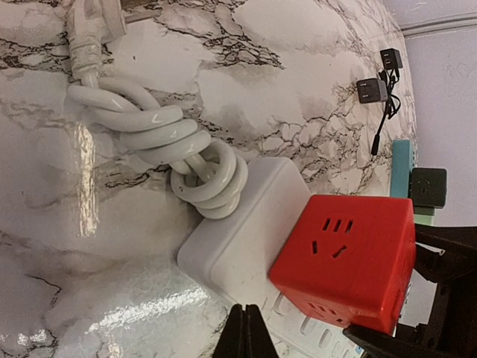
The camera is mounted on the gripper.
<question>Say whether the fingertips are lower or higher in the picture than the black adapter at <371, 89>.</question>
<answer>lower</answer>
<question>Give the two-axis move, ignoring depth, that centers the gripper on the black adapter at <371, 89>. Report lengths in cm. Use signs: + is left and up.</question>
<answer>-14.5, +8.2</answer>
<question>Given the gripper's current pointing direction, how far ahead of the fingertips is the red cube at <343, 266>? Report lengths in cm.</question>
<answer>1.3</answer>
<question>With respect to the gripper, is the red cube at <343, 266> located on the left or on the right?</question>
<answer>right</answer>
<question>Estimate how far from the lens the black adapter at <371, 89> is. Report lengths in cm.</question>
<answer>24.9</answer>
